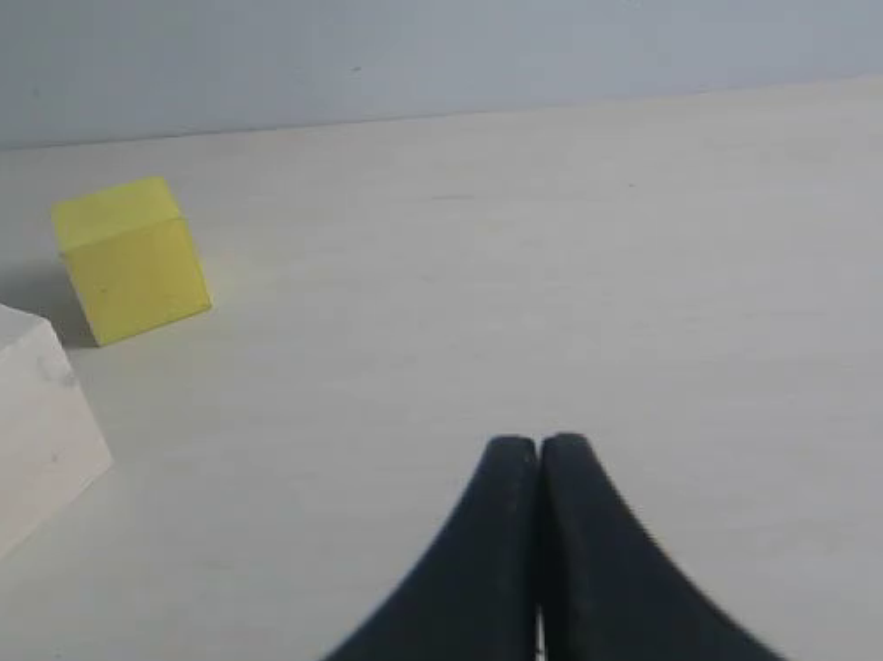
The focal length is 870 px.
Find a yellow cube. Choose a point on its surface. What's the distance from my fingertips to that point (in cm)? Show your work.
Where the fingertips would meet: pixel (539, 503), depth ≈ 12.0 cm
Yellow cube: pixel (133, 259), depth ≈ 45.3 cm
Forward = object depth − fingertip depth = 45.3 − 12.0 = 33.3 cm
Right of the fingertips ≈ -20.6 cm
Down from the fingertips ≈ -3.3 cm
Distance = √(forward² + right² + down²) = √(33.3² + (-20.6)² + (-3.3)²) = 39.3 cm
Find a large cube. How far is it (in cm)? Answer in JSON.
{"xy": [20, 423], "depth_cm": 34.6}
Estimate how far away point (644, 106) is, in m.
0.682
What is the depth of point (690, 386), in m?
0.406
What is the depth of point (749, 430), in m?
0.380
